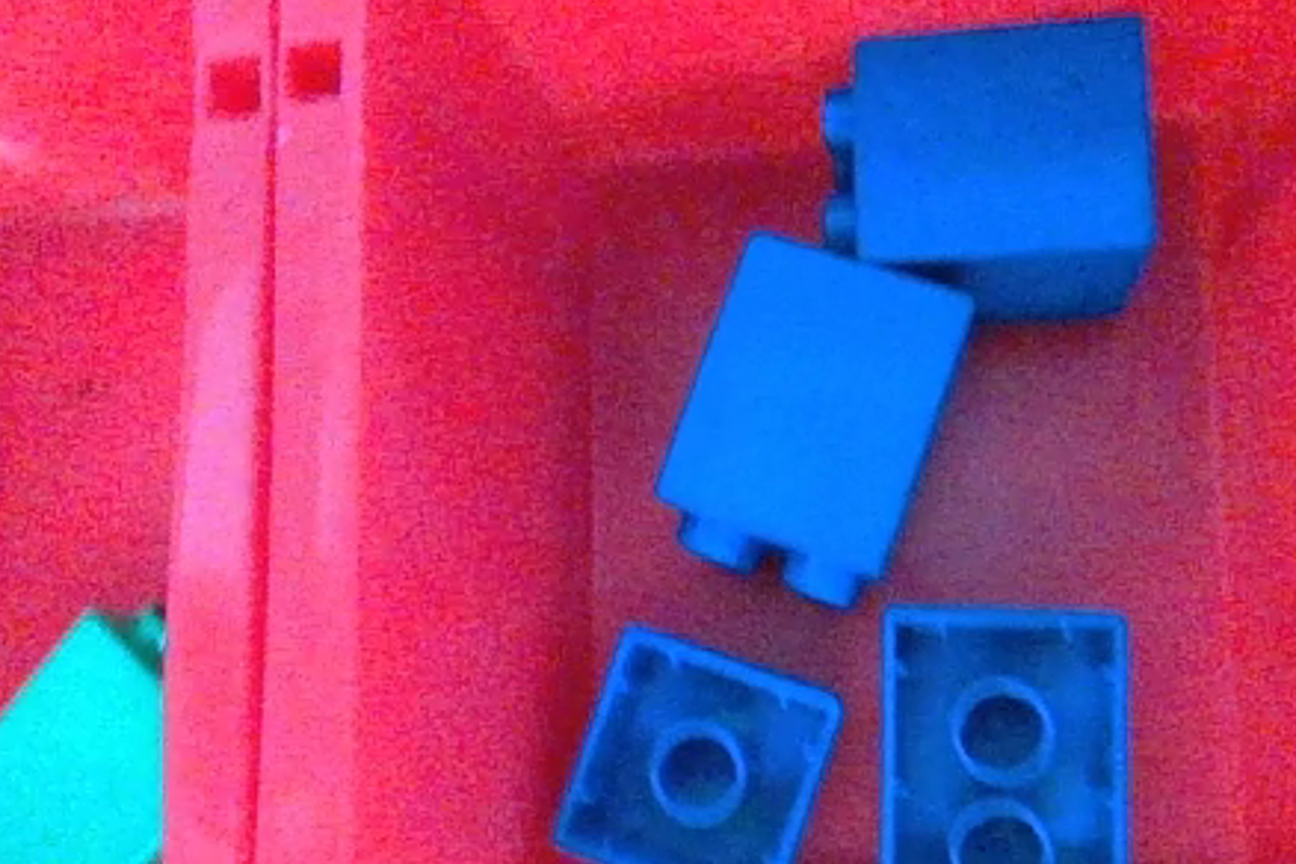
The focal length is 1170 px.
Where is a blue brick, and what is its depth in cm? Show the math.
Location: (803, 433)
Endpoints: (695, 377), (921, 458)
Size in the image = √((921 - 695)² + (458 - 377)²) = 240 px
Physical size ≈ 3.2 cm
Depth = focal length · physical size / size in the image = 1170 · 3.2 / 240 = 15.6 cm
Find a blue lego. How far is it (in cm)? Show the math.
Location: (1007, 699)
Endpoints: (887, 797), (1127, 800)
Size in the image = √((1127 - 887)² + (800 - 797)²) = 240 px
Physical size ≈ 3.1 cm
Depth = focal length · physical size / size in the image = 1170 · 3.1 / 240 = 15.1 cm
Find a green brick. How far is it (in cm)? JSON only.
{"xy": [48, 809], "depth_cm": 16.4}
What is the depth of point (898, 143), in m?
0.15
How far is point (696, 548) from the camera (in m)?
0.16
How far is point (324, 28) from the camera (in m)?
0.12
